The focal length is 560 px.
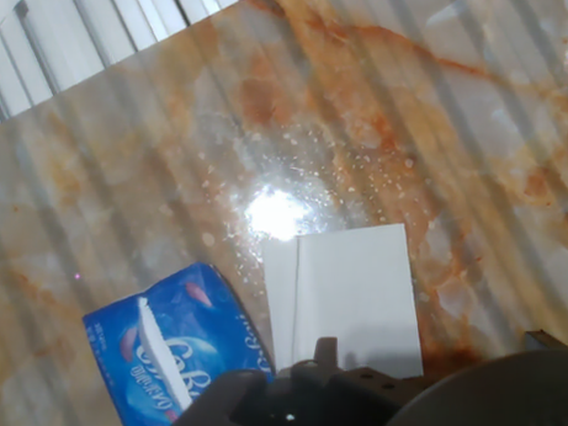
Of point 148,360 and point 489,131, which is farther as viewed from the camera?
point 489,131

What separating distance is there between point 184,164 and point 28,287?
14.7 centimetres

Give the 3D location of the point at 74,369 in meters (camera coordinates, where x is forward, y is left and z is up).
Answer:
(0.429, 0.154, -0.116)

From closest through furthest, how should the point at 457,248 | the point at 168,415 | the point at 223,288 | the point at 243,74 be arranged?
the point at 168,415, the point at 223,288, the point at 457,248, the point at 243,74

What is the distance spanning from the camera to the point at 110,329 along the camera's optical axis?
37.5 centimetres

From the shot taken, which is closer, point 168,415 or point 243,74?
point 168,415

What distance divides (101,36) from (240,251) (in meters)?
0.21

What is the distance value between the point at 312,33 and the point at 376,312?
227mm

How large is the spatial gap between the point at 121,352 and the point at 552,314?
12.26 inches

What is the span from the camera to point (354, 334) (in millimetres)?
418

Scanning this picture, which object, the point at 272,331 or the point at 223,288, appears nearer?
the point at 223,288

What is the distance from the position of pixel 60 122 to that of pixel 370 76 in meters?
0.24

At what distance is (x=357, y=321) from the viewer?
1.373 feet

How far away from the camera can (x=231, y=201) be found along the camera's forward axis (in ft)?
1.43

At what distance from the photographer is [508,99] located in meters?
0.43

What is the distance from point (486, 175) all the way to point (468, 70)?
0.283 ft

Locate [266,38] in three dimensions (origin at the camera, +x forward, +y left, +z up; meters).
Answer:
(0.450, 0.014, 0.140)

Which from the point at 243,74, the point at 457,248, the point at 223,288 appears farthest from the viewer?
the point at 243,74

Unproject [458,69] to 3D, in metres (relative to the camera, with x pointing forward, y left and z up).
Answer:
(0.438, -0.141, 0.116)

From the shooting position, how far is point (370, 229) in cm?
42.6

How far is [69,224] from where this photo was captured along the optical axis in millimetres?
443

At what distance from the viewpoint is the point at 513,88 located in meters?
0.43

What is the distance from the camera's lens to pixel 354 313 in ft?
1.38
